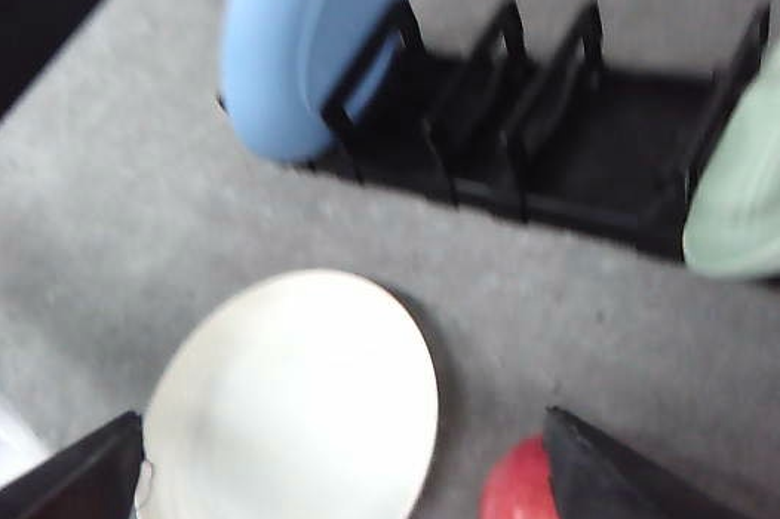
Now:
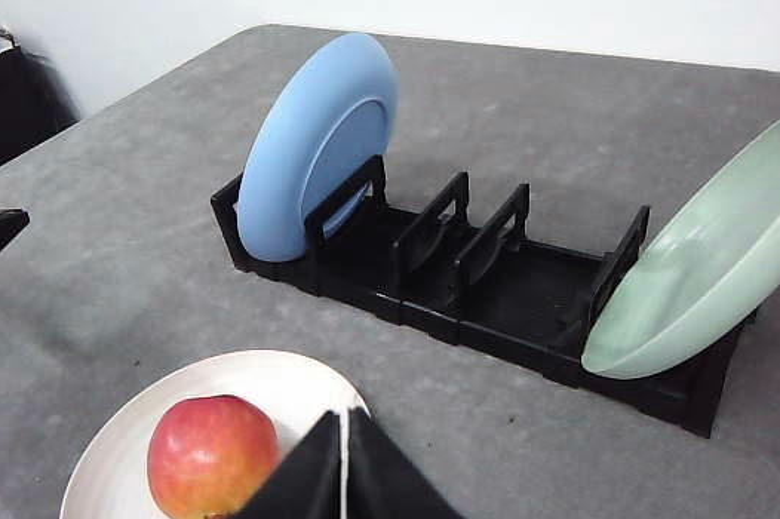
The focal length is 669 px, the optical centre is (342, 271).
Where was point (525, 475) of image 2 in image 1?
[620, 389]
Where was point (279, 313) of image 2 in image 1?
[323, 214]
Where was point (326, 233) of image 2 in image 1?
[353, 114]
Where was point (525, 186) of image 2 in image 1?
[591, 0]
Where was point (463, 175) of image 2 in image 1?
[508, 1]
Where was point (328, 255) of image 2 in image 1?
[365, 133]
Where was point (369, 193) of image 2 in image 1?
[401, 45]
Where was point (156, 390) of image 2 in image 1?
[206, 333]
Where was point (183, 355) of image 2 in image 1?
[234, 281]
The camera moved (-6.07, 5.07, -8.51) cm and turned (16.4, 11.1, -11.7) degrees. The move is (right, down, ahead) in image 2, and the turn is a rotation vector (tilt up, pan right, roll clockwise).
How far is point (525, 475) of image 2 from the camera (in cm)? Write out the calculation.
Match in image 1: (620, 389)
Lens distortion: small
Corrected for the turn = (620, 389) rotated by (-16.4, -11.1, 11.7) degrees = (448, 634)
Shift in y = 634 - 475 = 159 px
Pixels from centre = 634 - 271 = 363 px
Depth = (focal length * move down - pixels from centre * move ahead) / shift = (669 * 5.07 - 363 * (-8.51)) / 159 = (3391.83 - (-3089.13)) / 159 = 6480.96 / 159 = 40.8 cm
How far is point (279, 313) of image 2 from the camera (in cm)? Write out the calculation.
Match in image 1: (323, 214)
Lens distortion: small
Corrected for the turn = (323, 214) rotated by (-16.4, -11.1, 11.7) degrees = (182, 391)
Shift in x = 182 - 279 = -97 px
Pixels from centre = 182 - 342 = -160 px
Depth = (focal length * move right - pixels from centre * move ahead) / shift = (669 * (-6.07) - (-160) * (-8.51)) / (-97) = (-4060.83 - 1361.6) / (-97) = -5422.43 / (-97) = 55.9 cm
